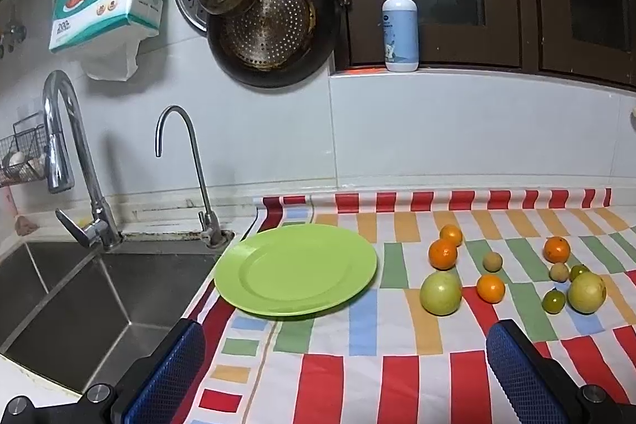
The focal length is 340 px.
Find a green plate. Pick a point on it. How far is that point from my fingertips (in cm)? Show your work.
Where the fingertips would meet: pixel (345, 313), depth ≈ 13.1 cm
Green plate: pixel (301, 269), depth ≈ 45.6 cm
Ahead = object depth - fingertip depth = 45.6 - 13.1 = 32.5 cm
Right of the fingertips ≈ -6.0 cm
Down from the fingertips ≈ 2.5 cm
Distance = sqrt(ahead^2 + right^2 + down^2) = sqrt(32.5^2 + (-6.0)^2 + 2.5^2) = 33.1 cm
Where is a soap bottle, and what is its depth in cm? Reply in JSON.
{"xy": [400, 11], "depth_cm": 47.4}
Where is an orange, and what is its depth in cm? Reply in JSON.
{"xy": [443, 254], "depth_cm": 42.9}
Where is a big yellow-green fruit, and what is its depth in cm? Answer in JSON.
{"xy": [588, 289], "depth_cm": 31.5}
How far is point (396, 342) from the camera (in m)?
0.334
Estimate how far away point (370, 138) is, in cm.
57.6
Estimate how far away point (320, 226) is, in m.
0.537
